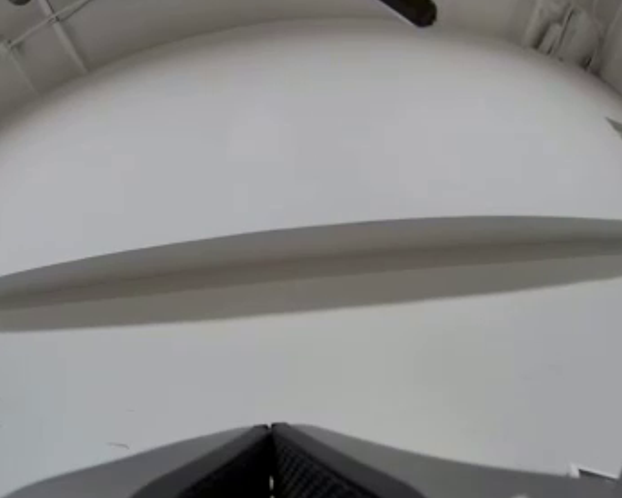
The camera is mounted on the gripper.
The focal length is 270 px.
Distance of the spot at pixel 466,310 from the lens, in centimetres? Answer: 71.9
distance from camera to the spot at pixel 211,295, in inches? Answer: 28.1
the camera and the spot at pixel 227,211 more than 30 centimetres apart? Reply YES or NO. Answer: YES
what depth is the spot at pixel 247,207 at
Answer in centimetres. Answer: 66.1
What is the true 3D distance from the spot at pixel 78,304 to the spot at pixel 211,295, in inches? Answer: 19.1
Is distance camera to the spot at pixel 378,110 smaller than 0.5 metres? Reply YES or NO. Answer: NO
